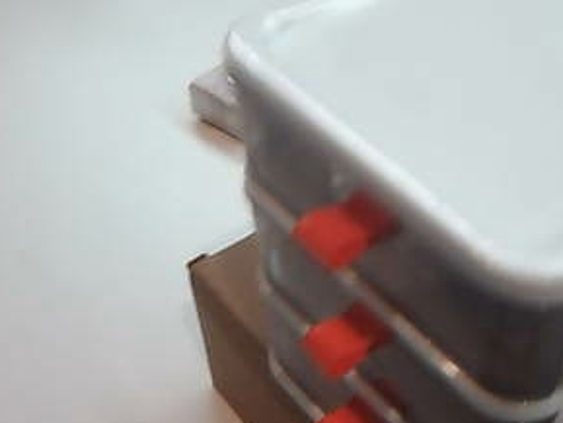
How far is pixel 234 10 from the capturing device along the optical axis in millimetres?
708

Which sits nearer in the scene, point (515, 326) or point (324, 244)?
point (515, 326)

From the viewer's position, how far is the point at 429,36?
0.827 ft

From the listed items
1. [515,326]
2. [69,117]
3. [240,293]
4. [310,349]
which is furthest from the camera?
[69,117]

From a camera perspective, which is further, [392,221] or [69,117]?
[69,117]

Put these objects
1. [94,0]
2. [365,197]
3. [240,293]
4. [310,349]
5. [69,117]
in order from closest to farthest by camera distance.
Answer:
[365,197] < [310,349] < [240,293] < [69,117] < [94,0]

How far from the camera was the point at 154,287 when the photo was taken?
51.5cm

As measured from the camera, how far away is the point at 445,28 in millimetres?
255

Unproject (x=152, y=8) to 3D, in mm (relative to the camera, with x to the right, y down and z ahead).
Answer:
(-99, -159, 716)

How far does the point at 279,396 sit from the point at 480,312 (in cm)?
17.4

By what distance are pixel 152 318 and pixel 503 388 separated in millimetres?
305

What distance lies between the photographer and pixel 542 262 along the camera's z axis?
189 mm

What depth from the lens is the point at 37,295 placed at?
0.52m

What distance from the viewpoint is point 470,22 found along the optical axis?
0.840ft

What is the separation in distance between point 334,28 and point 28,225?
34.5cm

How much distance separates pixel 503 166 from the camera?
21.1cm

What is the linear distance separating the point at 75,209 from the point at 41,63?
0.16 meters

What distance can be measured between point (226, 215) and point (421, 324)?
1.057 feet

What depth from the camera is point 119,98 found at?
637 mm

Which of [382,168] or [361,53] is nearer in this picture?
[382,168]

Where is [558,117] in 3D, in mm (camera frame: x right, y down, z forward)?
(72, -24, 223)

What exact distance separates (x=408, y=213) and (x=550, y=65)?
6.8 centimetres

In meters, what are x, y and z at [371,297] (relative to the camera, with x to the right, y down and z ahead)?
(0.025, 0.024, 0.250)
